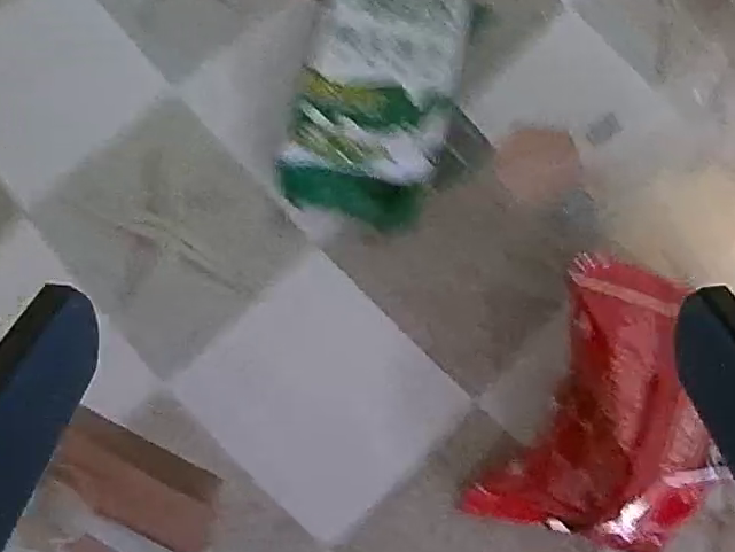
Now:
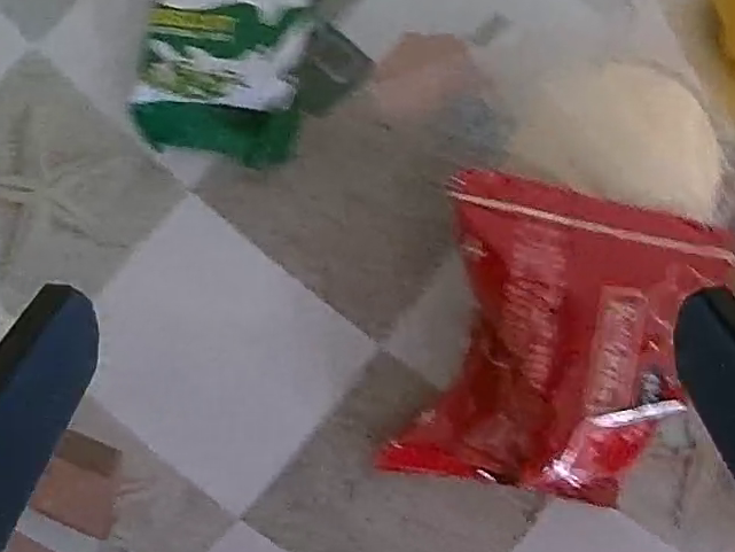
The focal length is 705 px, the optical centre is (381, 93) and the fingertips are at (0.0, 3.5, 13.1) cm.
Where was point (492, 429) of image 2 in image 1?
[572, 482]
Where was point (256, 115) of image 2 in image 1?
[396, 188]
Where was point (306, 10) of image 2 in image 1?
[449, 97]
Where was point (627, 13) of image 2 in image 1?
[719, 125]
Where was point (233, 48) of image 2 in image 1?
[381, 123]
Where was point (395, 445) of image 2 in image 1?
[480, 491]
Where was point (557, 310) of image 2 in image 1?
[647, 382]
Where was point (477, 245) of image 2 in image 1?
[586, 319]
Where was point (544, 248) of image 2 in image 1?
[641, 327]
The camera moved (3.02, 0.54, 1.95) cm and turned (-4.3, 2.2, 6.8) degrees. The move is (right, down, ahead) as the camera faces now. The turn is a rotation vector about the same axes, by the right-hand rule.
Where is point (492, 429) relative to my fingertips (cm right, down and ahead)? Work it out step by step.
In image 1: (572, 482)
Lens distortion: too large to triangulate
Estimated depth ~ 15.6 cm
Right of the camera ~ 2.7 cm
Down from the camera ~ 8.2 cm
Offset = (right, down, depth) - fingertips = (2.7, 8.2, 15.6) - (0.0, 3.5, 13.1) = (2.7, 4.7, 2.5) cm
Between the fingers? no
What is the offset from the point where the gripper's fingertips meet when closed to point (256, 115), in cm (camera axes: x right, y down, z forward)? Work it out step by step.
In image 1: (396, 188)
Lens distortion: small
Without the rotation = (396, 188) rotated by (4.3, -2.2, -6.8) degrees = (377, 134)
Disparity in x = 377 - 256 = 121 px
Pixels from centre = 377 - 381 = -4 px
Depth = (focal length * move right - pixels from centre * move ahead) / disparity = (705 * 3.02 - (-4) * 1.95) / 121 = (2129.1 - (-7.8)) / 121 = 2136.9 / 121 = 17.7 cm
Right of the camera = (x - centre x) * depth / focal length = (256 - 381) * 17.7 / 705 = -3.1 cm
Down from the camera = (y - centre y) * depth / focal length = (115 - 93) * 17.7 / 705 = 0.6 cm
Offset = (right, down, depth) - fingertips = (-3.1, 0.6, 17.7) - (0.0, 3.5, 13.1) = (-3.1, -2.9, 4.6) cm
Between the fingers? no
